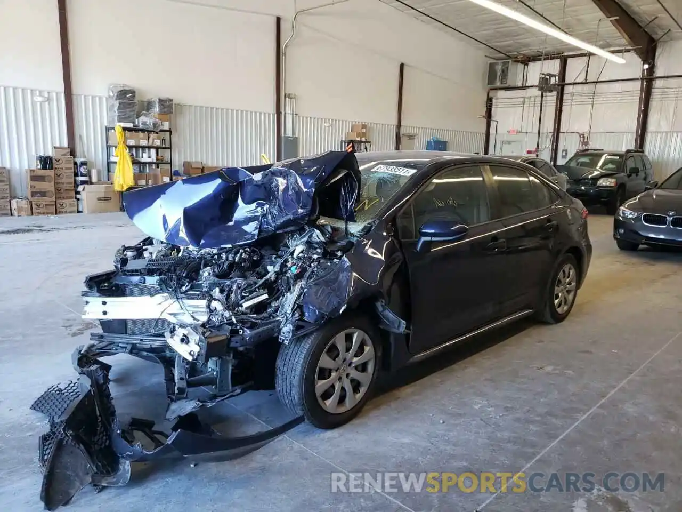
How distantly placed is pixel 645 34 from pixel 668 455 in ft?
60.5

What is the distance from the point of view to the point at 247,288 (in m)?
2.72

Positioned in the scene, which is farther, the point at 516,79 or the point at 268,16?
the point at 516,79

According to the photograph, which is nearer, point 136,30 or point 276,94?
point 136,30

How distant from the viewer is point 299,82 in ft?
49.9

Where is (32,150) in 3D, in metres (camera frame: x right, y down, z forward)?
(-6.53, -2.23, 11.26)

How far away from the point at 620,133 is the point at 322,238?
19.2 meters

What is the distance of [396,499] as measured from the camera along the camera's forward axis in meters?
2.35

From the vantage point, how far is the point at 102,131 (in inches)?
474

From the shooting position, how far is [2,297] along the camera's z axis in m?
5.12

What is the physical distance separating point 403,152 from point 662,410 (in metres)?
2.40

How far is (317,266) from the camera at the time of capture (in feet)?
9.05

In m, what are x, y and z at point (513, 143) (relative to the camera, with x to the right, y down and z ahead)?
(7.01, -4.58, 21.59)

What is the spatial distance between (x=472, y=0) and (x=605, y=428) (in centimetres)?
787

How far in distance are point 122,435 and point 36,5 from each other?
11470 millimetres

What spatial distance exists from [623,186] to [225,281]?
1266 centimetres

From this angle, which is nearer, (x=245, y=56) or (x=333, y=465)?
(x=333, y=465)

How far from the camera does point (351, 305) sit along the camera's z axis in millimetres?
2727

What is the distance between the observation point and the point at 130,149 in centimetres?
1224

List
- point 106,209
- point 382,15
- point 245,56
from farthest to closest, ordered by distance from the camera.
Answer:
point 382,15
point 245,56
point 106,209

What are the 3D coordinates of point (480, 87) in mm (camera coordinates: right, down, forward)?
(5640, -6804, 21500)

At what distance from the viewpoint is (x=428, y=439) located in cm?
282

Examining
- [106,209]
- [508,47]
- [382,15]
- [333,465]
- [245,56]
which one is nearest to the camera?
[333,465]
